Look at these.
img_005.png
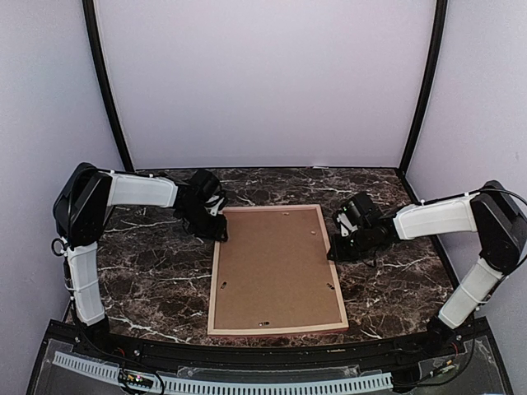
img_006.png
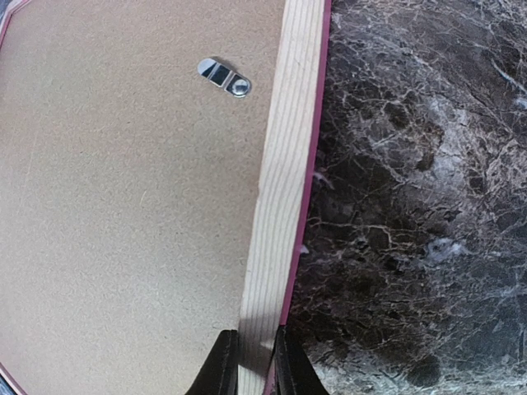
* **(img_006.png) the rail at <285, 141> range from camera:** 103 mm
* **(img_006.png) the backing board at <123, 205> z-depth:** 132 mm
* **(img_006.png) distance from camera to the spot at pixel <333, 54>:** 99 mm
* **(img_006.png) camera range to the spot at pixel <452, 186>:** 86 mm
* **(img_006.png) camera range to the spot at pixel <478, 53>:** 79 mm
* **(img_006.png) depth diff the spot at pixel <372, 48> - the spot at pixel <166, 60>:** -30 mm
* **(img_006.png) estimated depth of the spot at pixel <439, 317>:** 88 mm
